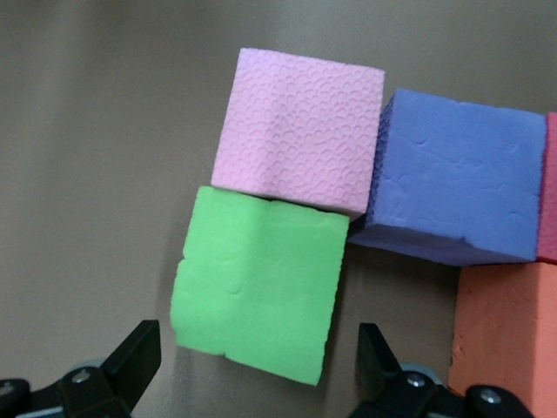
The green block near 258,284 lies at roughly 12 centimetres from the camera.
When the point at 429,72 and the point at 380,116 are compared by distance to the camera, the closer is the point at 380,116.
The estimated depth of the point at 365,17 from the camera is 21 centimetres.
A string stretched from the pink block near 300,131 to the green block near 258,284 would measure 6 centimetres.
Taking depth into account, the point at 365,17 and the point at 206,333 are 20 centimetres apart.
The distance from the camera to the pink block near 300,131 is 13 centimetres.
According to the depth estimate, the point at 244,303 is 12 centimetres from the camera.
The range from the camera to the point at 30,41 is 21 centimetres.
